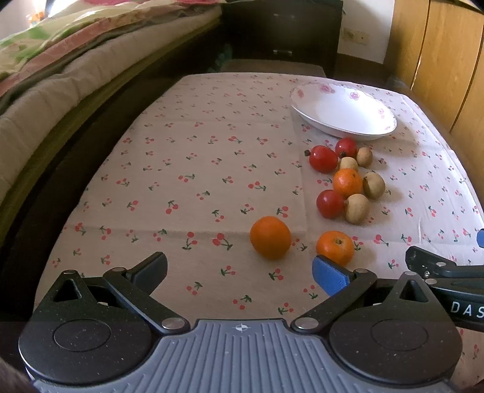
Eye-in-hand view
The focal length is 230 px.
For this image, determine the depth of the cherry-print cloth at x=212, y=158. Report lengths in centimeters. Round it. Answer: I'd say 27 centimeters.
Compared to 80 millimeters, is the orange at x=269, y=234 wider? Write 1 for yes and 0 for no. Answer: 0
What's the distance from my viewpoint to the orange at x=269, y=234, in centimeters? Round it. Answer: Roughly 18 centimeters from the viewpoint.
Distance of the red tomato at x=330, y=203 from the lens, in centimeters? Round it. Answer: 20 centimeters or so.
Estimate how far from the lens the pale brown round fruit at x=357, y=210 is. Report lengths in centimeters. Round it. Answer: 20 centimeters or so.
